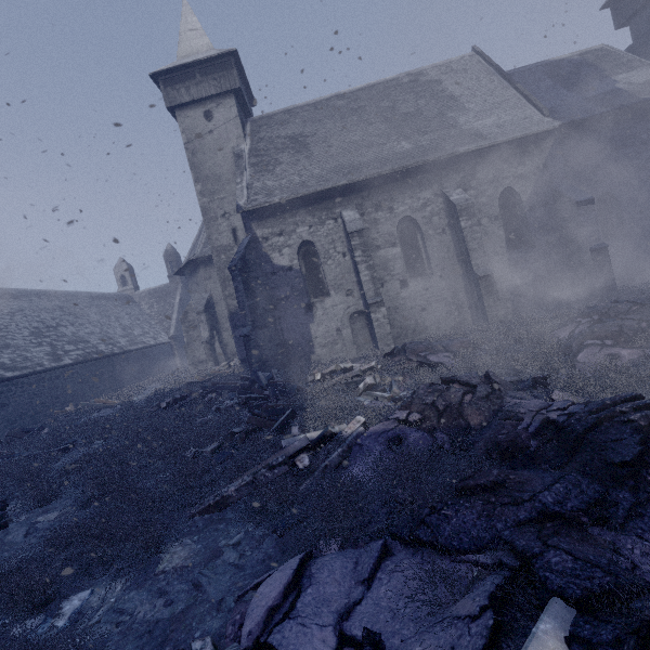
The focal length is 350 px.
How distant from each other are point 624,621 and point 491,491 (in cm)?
147

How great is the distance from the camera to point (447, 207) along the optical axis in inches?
562

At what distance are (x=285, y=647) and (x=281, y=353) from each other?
12.6 metres

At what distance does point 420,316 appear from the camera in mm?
14818

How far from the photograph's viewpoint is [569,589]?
6.71 feet

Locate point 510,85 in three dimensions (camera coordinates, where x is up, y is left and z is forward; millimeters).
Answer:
(11030, -8523, 15980)

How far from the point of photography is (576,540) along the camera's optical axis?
2441 millimetres

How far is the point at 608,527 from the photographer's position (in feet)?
8.30

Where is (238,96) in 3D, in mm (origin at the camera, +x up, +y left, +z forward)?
(11589, 4376, 17492)

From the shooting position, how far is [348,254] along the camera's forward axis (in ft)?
48.4

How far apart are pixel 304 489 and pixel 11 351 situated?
2048 centimetres

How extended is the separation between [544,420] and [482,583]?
2459 millimetres

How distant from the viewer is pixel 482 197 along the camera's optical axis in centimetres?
1448

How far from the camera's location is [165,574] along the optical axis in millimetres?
3737

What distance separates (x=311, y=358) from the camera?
593 inches

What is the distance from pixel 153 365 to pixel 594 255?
28.7 meters

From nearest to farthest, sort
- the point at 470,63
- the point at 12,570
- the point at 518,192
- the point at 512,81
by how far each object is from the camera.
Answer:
the point at 12,570, the point at 518,192, the point at 512,81, the point at 470,63

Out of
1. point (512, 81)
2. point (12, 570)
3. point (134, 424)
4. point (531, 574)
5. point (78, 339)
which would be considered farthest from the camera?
point (78, 339)

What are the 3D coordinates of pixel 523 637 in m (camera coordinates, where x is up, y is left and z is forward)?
(-1.72, -1.09, 1.93)

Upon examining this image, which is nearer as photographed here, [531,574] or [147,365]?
[531,574]

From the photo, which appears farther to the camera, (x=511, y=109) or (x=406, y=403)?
(x=511, y=109)

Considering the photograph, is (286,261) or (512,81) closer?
(286,261)

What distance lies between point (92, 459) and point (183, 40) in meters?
20.7
